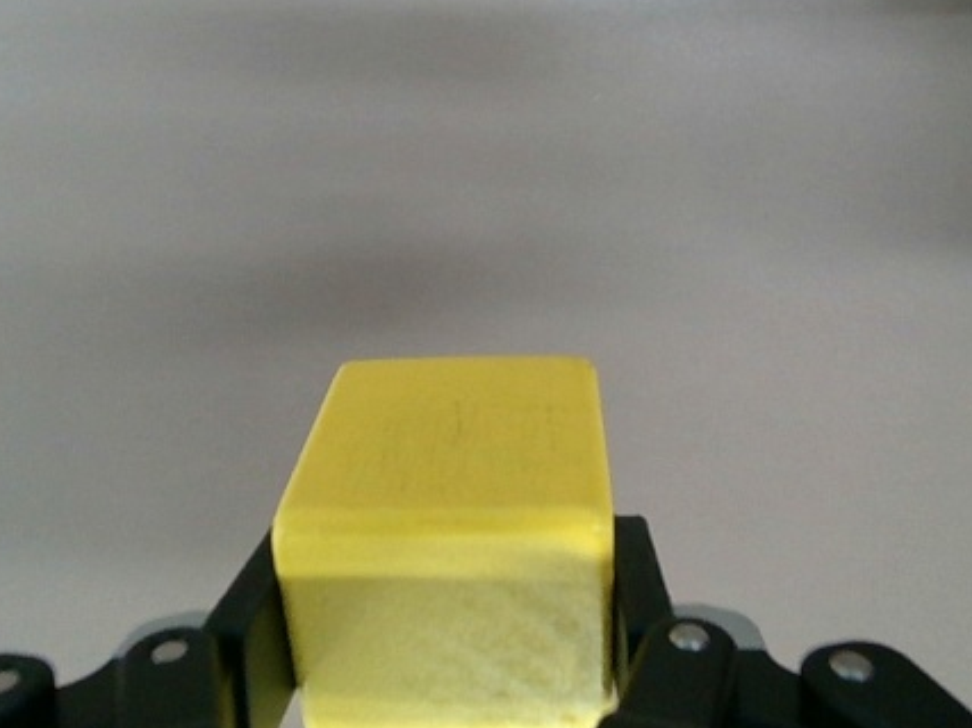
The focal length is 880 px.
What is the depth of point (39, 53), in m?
0.368
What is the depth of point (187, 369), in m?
0.408
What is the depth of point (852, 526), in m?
0.422
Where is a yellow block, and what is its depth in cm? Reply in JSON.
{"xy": [442, 531], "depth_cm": 12.1}
